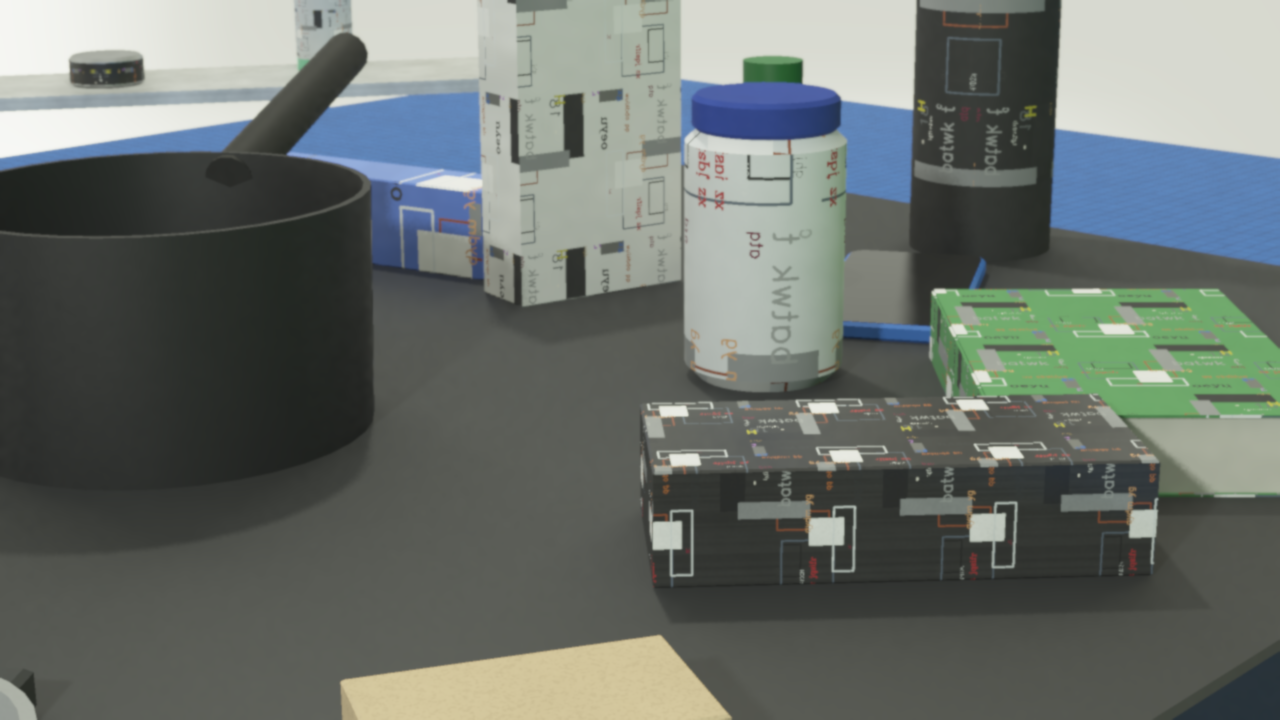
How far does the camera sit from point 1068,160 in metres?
5.355

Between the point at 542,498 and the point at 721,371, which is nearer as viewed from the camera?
the point at 542,498

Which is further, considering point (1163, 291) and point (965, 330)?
point (1163, 291)

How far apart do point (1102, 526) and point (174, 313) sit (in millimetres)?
332

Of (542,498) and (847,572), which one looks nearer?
(847,572)

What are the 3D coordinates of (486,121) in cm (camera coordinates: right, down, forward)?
(-7.5, -11.6, 101.3)

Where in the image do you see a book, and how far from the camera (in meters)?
[1137, 365], 0.802 meters

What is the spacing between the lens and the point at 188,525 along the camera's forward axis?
72.7 cm

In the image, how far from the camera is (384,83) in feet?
7.951

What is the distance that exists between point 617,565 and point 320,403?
16.2cm

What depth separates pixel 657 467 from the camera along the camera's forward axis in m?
0.662

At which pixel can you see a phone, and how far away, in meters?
(900, 291), 1.007 meters

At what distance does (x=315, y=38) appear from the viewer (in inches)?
98.06

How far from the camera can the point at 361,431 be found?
0.823 metres

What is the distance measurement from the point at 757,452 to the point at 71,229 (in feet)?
1.177

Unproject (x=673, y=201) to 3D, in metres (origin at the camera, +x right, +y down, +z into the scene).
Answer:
(0.017, -0.080, 1.049)

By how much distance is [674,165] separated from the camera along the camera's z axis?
1044 millimetres

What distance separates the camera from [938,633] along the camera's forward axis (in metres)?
0.634

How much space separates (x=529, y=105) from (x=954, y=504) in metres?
0.394
